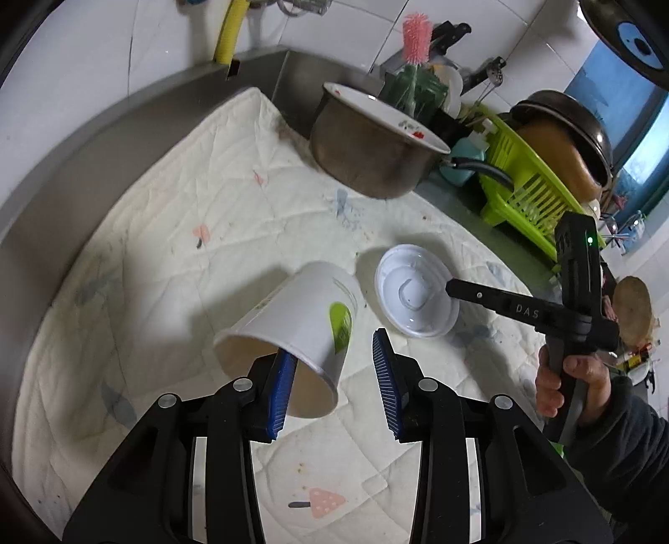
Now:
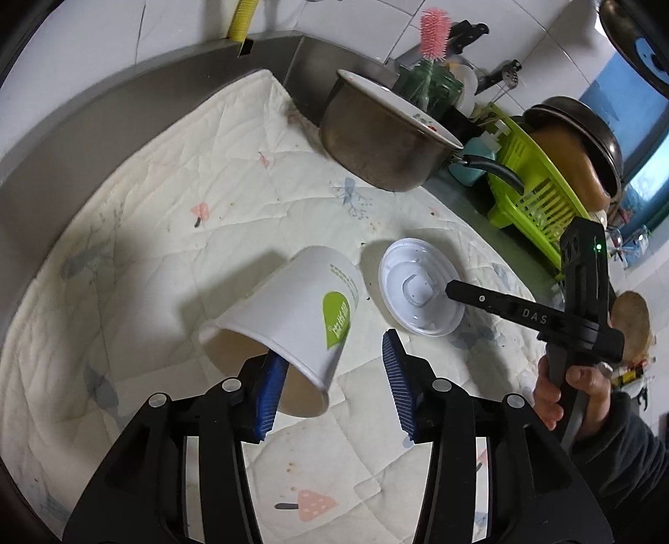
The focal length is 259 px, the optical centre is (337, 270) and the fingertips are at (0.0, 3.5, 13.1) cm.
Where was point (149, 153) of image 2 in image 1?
[149, 181]
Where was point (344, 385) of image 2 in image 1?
[347, 389]
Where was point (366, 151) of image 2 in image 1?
[355, 162]
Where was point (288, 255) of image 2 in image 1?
[292, 269]
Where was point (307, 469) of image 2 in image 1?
[316, 469]
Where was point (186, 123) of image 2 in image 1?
[181, 149]
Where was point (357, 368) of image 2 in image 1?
[358, 373]
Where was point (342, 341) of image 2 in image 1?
[345, 348]
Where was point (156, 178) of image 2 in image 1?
[157, 204]
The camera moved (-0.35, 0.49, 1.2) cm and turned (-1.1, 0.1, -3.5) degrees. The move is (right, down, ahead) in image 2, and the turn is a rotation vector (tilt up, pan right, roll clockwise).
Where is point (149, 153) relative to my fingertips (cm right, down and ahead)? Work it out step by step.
Match in image 1: (149, 181)
Lens distortion: too large to triangulate
Estimated depth ≈ 13.1 cm
Right of the camera ≈ -13.1 cm
Down from the camera ≈ -8.2 cm
Offset = (right, down, depth) − fingertips = (-13.1, -8.2, 13.1) − (0.0, 3.5, 13.1) = (-13.1, -11.7, 0.0) cm
Between the fingers? no
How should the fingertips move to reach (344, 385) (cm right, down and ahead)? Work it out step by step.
Match in image 1: (347, 389)
Lens distortion: small
Without the rotation = (347, 389) rotated by (1.1, -0.1, 3.5) degrees = (339, 383)
Parallax in x = 339 − 344 = -5 px, too small to triangulate
Estimated depth ≈ 16.6 cm
Right of the camera ≈ 0.5 cm
Down from the camera ≈ 7.9 cm
Offset = (right, down, depth) − fingertips = (0.5, 7.9, 16.6) − (0.0, 3.5, 13.1) = (0.5, 4.4, 3.5) cm
Between the fingers? no
